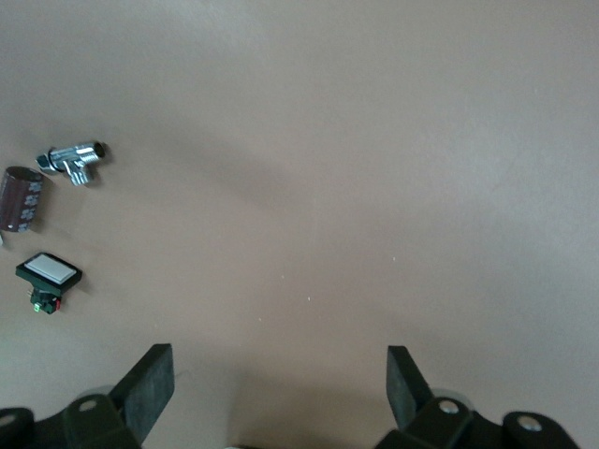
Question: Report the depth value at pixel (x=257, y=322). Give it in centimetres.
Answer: Looks like 39.1cm.

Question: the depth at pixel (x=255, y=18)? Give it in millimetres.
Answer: I'd say 303mm.

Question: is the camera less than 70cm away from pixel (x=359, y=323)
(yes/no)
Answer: Yes

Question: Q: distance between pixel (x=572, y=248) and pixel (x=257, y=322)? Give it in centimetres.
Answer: The distance is about 31.6cm.

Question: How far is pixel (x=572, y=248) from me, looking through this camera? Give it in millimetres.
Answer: 335mm or so.

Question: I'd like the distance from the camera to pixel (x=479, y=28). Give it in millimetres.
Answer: Close to 289mm.

